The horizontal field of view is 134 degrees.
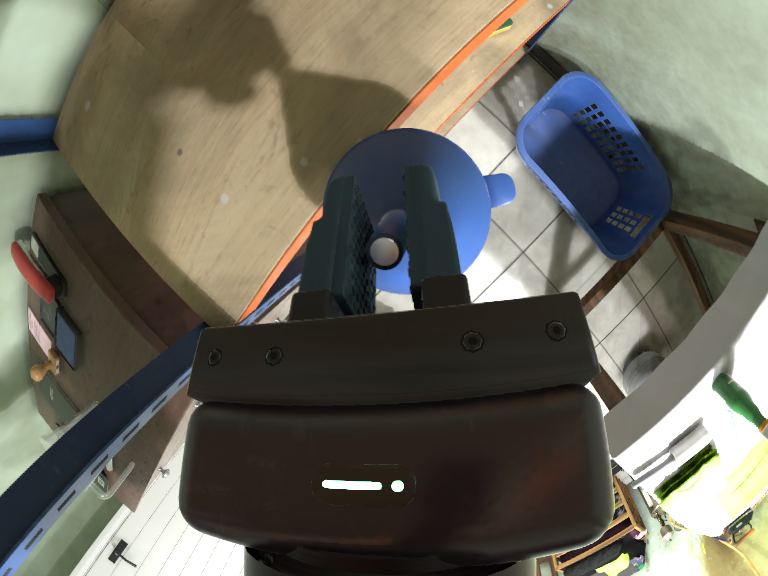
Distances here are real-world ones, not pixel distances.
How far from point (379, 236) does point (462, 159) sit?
12.2 cm

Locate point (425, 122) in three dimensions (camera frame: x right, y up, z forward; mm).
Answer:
(85, 341, 611)

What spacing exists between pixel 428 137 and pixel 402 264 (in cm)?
8.5

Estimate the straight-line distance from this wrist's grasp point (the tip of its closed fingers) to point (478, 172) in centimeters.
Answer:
10.1

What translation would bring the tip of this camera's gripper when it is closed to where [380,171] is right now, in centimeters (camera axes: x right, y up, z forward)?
(-0.4, 3.2, 4.4)

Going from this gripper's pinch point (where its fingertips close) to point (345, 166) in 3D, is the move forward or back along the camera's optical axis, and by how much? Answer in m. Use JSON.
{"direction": "forward", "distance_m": 0.071}

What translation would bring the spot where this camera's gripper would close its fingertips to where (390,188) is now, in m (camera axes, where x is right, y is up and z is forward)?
(0.001, 0.018, 0.032)

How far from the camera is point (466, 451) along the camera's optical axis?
51mm

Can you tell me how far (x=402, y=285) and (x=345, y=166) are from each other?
0.282ft

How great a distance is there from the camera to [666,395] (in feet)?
1.62

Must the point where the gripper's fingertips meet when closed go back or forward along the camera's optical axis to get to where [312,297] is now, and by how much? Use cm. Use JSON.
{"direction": "back", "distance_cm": 4.4}

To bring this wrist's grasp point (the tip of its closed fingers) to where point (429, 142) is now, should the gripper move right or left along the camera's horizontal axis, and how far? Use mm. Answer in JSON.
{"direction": "right", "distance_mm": 26}

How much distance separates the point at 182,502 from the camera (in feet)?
0.17

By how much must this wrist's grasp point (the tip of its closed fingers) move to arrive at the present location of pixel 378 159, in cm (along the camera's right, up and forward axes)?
(-0.5, 4.2, 5.2)

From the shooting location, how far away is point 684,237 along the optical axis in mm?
974

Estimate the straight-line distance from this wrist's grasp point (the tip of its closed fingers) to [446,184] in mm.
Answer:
61

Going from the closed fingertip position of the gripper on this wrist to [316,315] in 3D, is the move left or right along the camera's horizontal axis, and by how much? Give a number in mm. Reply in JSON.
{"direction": "left", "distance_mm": 19}

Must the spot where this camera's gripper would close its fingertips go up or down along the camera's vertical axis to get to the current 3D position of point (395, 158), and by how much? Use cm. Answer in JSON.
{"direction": "up", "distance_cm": 4.1}

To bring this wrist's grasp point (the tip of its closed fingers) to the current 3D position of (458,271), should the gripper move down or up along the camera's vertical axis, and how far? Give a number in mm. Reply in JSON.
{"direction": "down", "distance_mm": 28}

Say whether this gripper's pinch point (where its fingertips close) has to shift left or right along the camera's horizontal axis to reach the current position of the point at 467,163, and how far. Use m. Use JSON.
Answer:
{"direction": "right", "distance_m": 0.051}
